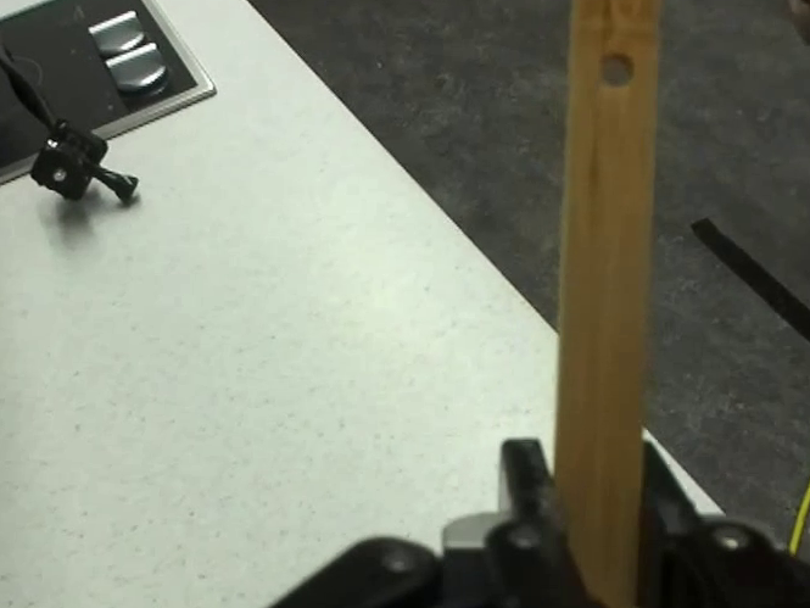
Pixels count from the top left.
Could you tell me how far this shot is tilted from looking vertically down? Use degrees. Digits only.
48

